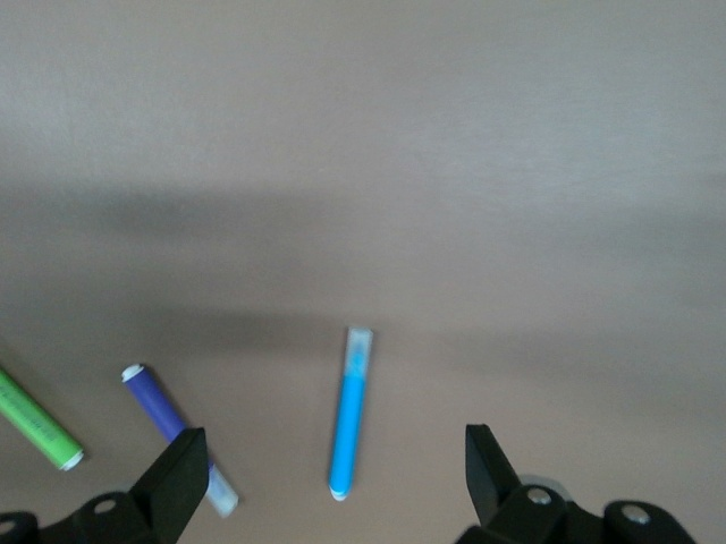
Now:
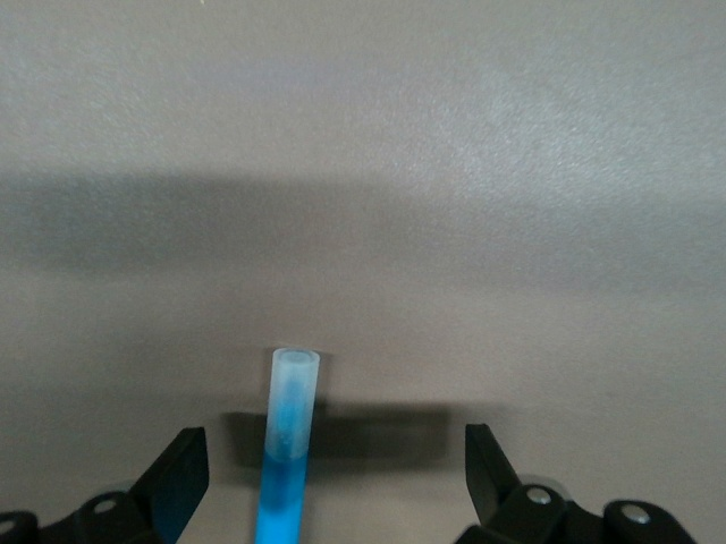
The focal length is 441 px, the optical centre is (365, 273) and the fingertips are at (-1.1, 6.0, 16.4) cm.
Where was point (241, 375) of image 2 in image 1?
[330, 341]
